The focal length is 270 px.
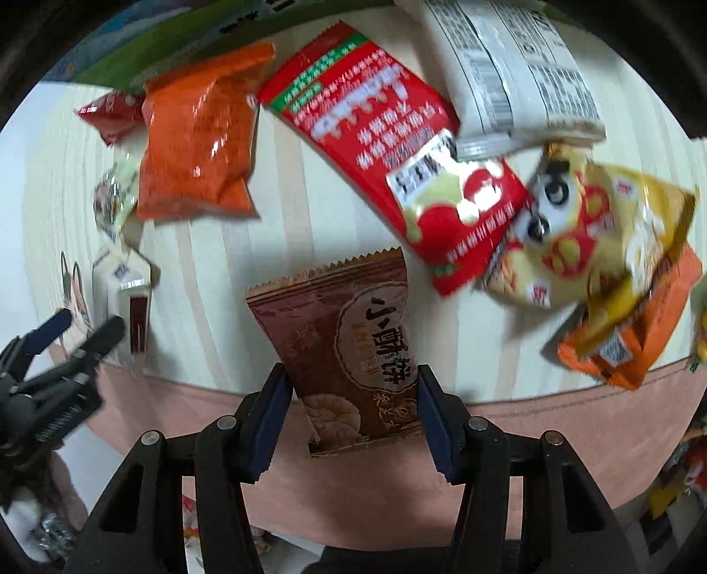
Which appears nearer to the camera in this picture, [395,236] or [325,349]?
[325,349]

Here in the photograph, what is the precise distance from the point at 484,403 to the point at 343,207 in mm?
153

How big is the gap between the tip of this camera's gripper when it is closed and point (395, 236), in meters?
0.070

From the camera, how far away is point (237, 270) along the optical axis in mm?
161

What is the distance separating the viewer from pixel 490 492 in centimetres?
4.4

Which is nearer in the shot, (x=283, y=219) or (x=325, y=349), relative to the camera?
(x=325, y=349)

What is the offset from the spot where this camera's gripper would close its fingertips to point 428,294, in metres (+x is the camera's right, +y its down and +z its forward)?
(0.036, -0.036, 0.020)

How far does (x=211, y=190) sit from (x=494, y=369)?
197 millimetres

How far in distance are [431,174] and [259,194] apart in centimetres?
9.6

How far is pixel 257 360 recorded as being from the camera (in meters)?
0.179

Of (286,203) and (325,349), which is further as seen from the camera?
(286,203)

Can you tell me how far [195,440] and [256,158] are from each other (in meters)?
0.145

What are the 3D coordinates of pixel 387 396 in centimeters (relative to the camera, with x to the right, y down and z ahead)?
(1.0, 3.9, 10.0)

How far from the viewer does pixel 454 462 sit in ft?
0.200

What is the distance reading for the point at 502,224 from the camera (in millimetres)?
125

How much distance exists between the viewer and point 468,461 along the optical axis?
0.060 meters

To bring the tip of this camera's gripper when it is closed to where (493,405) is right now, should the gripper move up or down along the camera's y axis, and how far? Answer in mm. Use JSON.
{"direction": "down", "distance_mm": 40}

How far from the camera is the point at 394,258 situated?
83 millimetres

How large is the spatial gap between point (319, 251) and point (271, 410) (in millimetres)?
92

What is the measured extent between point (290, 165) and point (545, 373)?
20.6cm

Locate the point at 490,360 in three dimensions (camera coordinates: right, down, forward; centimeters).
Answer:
(8.0, 4.1, 15.5)

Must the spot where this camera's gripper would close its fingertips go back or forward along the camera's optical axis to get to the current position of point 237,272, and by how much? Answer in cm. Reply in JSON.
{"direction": "forward", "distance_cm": 3.2}

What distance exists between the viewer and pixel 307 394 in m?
0.100

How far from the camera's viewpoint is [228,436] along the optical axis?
6.4 centimetres

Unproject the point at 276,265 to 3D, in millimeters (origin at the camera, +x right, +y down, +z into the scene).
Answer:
(-49, -16, 156)
